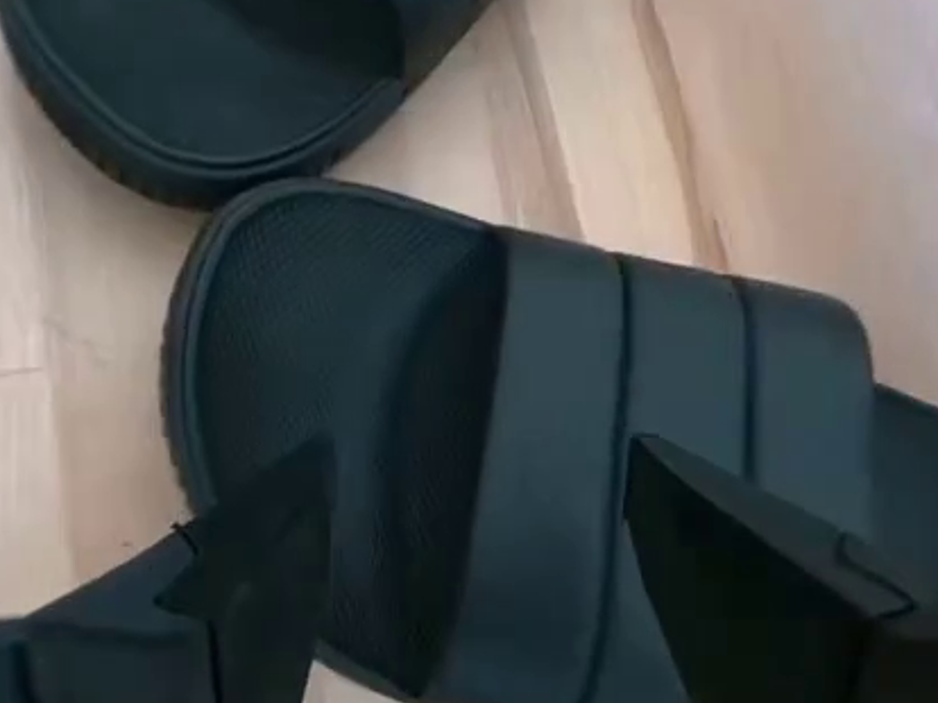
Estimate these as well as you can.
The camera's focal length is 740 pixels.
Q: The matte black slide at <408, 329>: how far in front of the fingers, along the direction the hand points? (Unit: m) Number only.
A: 0.04
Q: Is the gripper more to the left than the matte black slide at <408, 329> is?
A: nope
